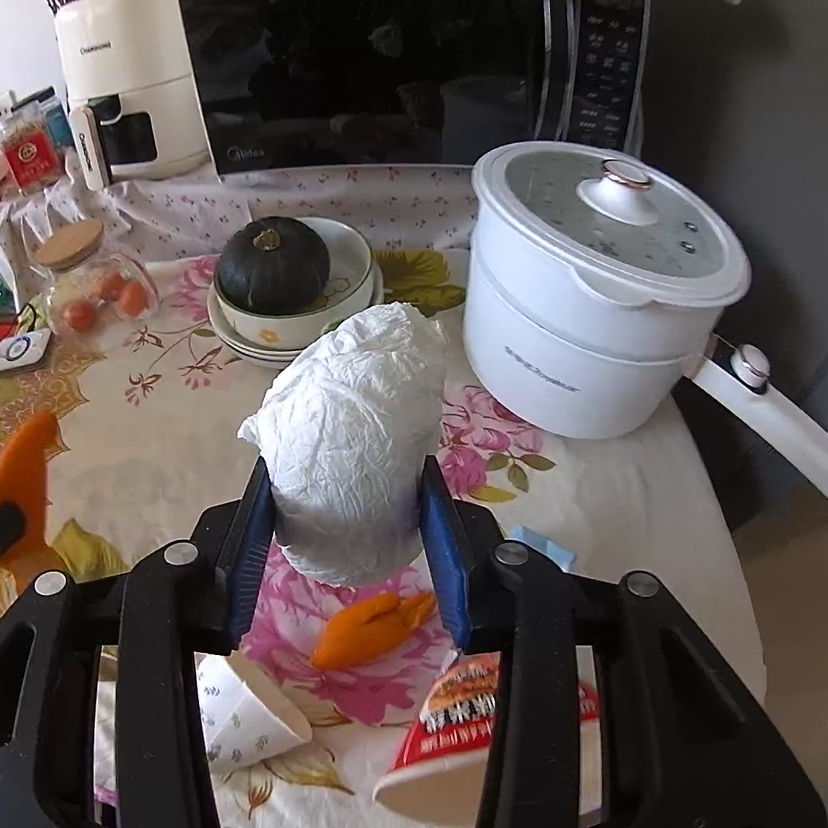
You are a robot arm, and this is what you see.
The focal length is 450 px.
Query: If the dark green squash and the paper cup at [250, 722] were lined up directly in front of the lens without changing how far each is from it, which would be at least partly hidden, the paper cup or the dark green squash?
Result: the dark green squash
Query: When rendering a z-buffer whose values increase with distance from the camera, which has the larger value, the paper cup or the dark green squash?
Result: the dark green squash
